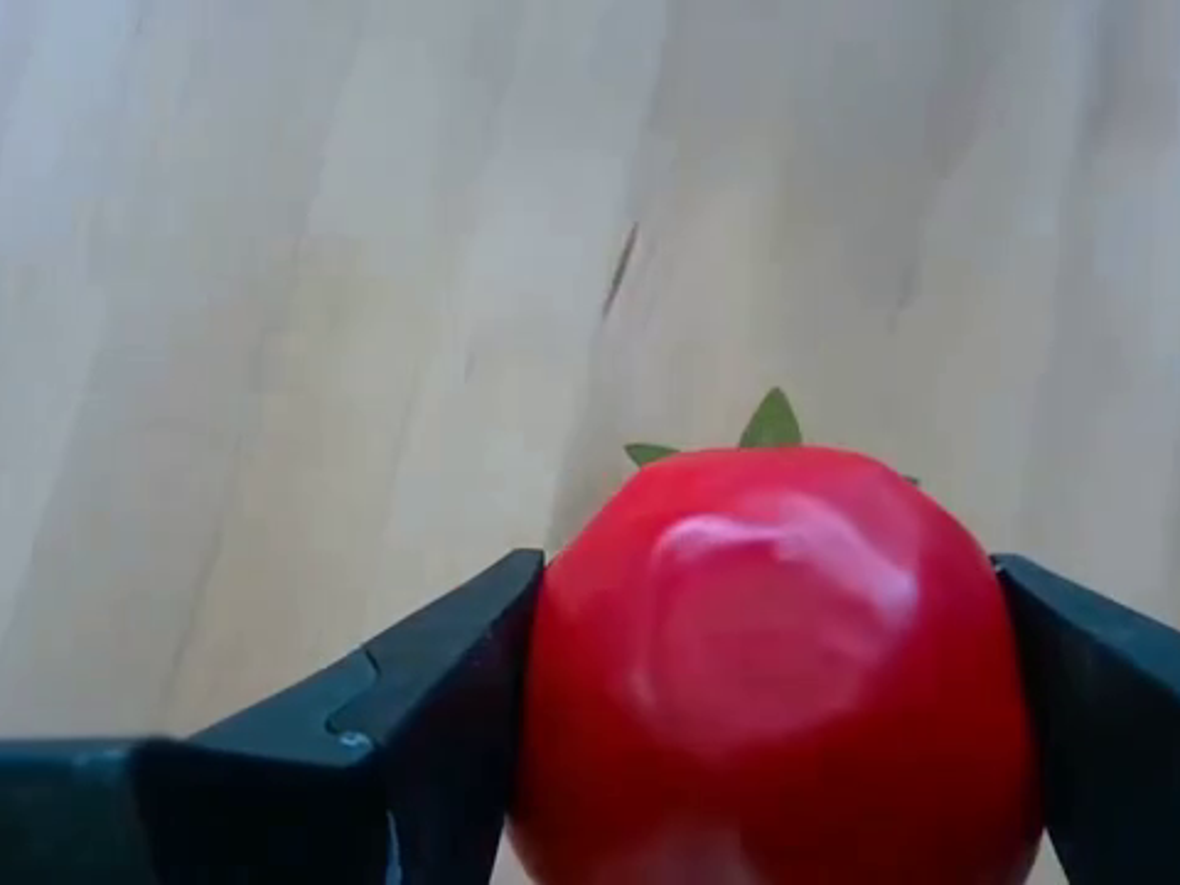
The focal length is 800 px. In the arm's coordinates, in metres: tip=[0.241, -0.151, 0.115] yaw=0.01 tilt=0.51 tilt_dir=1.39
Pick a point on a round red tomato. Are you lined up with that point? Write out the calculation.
Round red tomato: pixel (773, 650)
Spot straight below the gripper: (741, 589)
Error right in the picture ≈ -0.002 m
Error up in the picture ≈ -0.005 m
Picture right, in the arm's axes = (cos(yaw), sin(yaw)) = (cos(0.01), sin(0.01)) = (1.000, 0.010)
Picture up, in the arm's axes = (-sin(yaw), cos(yaw)) = (-0.010, 1.000)
Move = error right · picture right + error up · picture up = -0.002 · (1.000, 0.010) + (-0.005) · (-0.010, 1.000) = (-0.002, -0.005) m
Target = tip + move = (0.241, -0.151) + (-0.002, -0.005) = (0.239, -0.156) m
Distance to move = √((-0.002)² + (-0.005)²) = 0.005 m
Lined up (within 0.02 m)? 0.005 < 0.02, so yes
